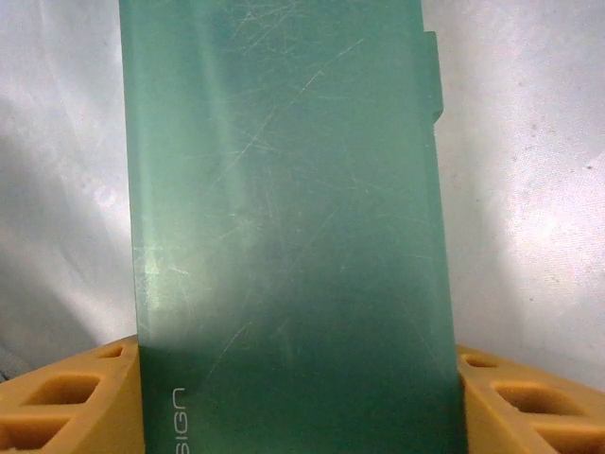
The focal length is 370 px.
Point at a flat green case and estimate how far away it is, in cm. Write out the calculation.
Pixel: (293, 235)
Edge pixels: (132, 235), (440, 219)
Span in pixels = √((440 - 132)² + (235 - 219)²) = 308 px
Physical span ≈ 6.7 cm
Distance from the camera = focal length · physical span / span in pixels = 370 · 6.7 / 308 = 8.0 cm
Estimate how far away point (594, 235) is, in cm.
11.3
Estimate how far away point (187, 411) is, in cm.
7.9
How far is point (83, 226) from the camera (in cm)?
16.0
